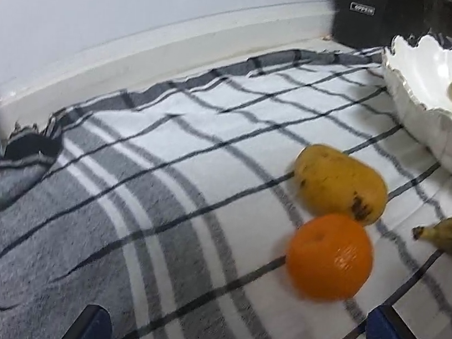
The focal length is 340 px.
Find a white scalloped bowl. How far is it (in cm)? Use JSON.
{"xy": [419, 74], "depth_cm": 32.7}
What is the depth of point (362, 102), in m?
0.339
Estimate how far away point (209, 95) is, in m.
0.348
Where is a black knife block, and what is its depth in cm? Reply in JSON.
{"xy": [382, 9], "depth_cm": 39.8}
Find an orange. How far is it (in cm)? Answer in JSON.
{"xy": [330, 257], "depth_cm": 16.0}
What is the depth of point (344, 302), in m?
0.180
